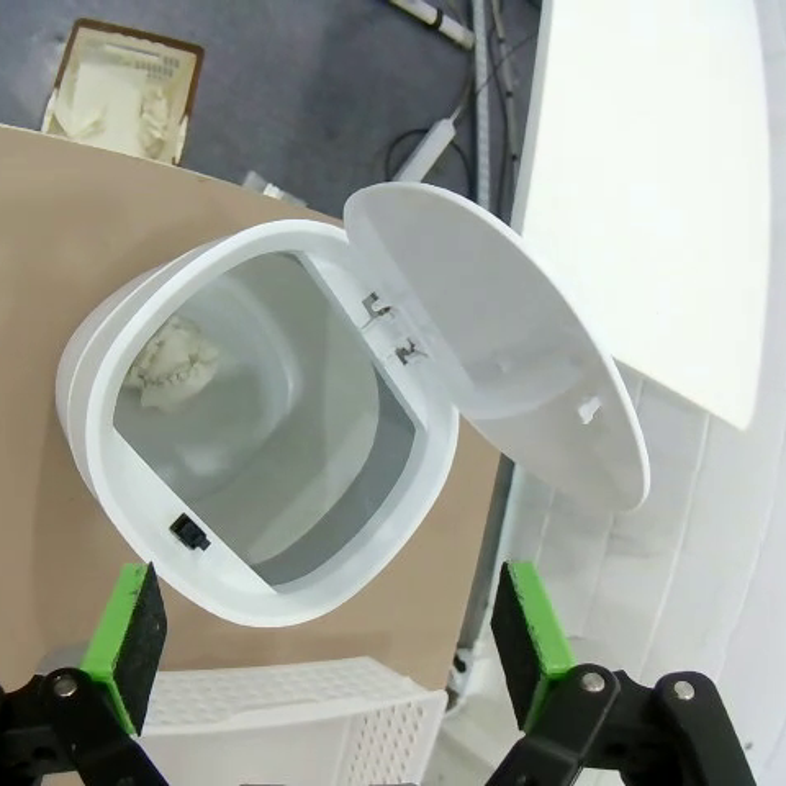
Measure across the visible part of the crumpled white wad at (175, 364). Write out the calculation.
Real size ~ 4.8 cm
Endpoints: (141, 401), (202, 335)
Size in the image = sqrt((202 - 141)**2 + (401 - 335)**2) = 90 px
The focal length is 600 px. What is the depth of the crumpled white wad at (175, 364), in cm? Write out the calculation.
Distance from the camera = focal length * real size / size in the image = 600 * 4.8 / 90 = 32.0 cm
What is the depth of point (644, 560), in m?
1.27
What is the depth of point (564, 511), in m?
1.51
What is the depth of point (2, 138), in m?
0.24
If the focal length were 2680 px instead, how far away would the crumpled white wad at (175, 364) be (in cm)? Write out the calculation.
Distance from the camera = focal length * real size / size in the image = 2680 * 4.8 / 90 = 142.9 cm
